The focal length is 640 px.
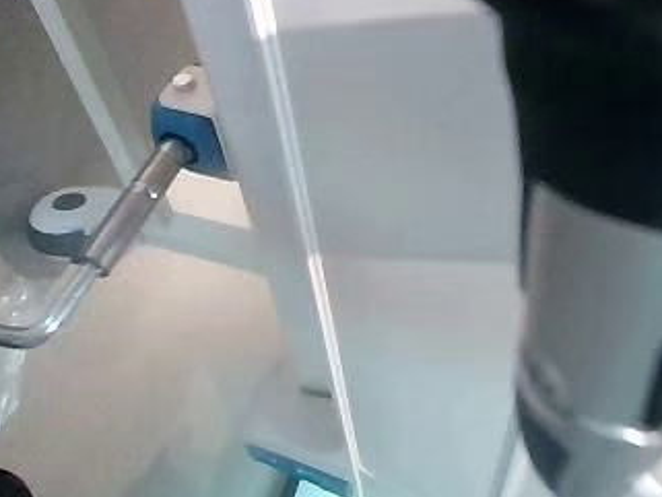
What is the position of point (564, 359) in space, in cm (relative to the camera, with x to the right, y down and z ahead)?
(3.2, 1.5, 9.1)

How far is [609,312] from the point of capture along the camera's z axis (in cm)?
8.1

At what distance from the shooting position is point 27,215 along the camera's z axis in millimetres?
810

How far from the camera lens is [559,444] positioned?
104mm

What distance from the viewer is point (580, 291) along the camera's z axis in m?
0.081

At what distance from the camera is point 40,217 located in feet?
2.602

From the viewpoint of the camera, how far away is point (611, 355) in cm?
8.5

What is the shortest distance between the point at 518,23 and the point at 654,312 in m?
0.039

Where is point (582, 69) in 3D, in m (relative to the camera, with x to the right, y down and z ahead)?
(0.024, -0.017, 0.060)

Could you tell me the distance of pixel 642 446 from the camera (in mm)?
97

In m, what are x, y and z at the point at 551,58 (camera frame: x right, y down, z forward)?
(0.022, -0.019, 0.062)

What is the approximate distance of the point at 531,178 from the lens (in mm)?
78

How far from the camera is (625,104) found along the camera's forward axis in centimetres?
6.0
